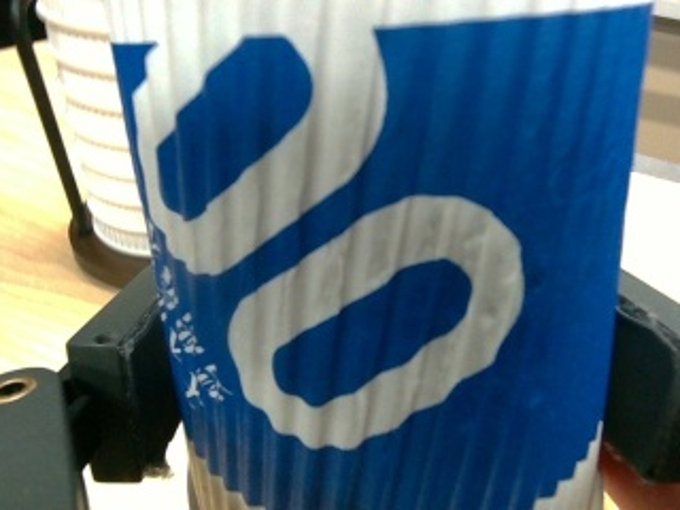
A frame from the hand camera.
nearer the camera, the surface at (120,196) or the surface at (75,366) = The surface at (75,366).
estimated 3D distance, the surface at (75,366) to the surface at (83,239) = 207 millimetres.
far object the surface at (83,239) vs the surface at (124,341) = The surface at (83,239).
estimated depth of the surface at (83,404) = 66 millimetres.
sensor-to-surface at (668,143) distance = 1321 millimetres.
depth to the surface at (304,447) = 54 millimetres.
